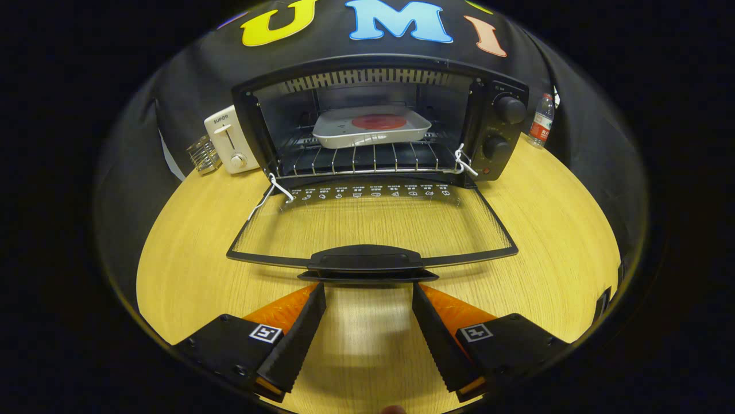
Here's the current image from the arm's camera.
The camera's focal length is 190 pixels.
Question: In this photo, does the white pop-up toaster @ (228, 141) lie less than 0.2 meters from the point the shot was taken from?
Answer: no

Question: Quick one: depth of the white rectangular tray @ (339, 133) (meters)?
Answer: 0.195 meters

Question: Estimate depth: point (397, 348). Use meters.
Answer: 0.122 meters

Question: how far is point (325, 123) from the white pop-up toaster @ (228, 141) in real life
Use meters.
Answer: 0.195 meters

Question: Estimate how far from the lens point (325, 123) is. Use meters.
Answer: 0.220 meters

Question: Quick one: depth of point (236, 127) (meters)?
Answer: 0.220 meters

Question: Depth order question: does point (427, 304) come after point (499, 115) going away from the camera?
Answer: no

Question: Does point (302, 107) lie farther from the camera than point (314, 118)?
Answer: no

